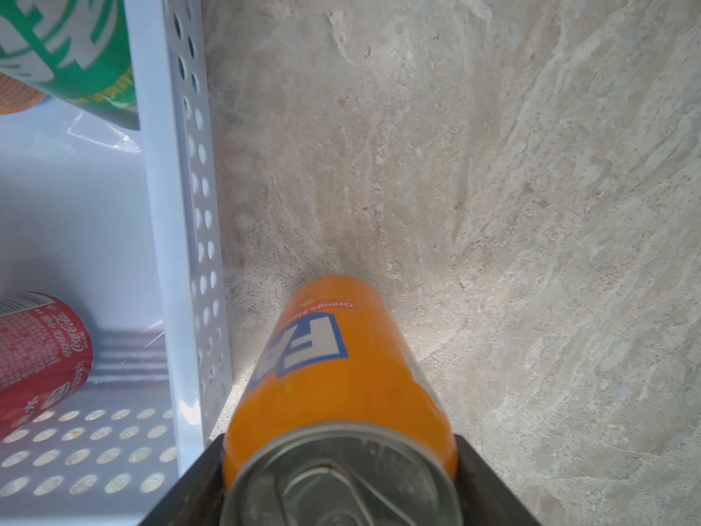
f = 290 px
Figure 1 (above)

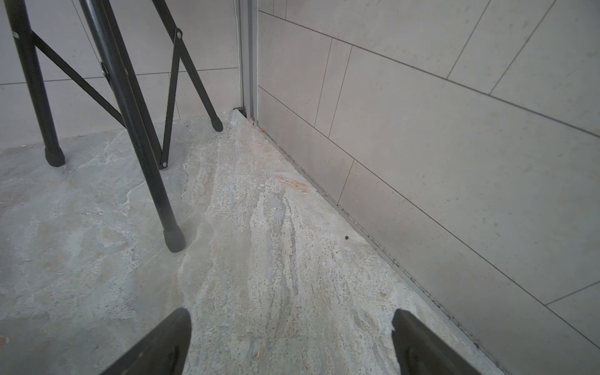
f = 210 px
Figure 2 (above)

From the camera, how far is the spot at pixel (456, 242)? 22.8cm
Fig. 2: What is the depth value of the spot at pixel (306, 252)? 25.5cm
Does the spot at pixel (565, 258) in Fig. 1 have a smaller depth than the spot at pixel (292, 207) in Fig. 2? yes
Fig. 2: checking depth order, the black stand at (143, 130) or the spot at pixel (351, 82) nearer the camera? the black stand at (143, 130)
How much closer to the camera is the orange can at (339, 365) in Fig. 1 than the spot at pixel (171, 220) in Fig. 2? 13.4cm
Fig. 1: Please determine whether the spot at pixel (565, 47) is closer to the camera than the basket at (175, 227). no
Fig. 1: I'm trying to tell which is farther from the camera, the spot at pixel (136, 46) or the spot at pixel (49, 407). the spot at pixel (49, 407)
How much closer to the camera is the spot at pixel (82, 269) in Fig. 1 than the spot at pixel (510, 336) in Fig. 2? 3.8cm
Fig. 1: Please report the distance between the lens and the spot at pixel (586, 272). 19.5cm
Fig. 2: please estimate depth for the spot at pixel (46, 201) 26.5cm
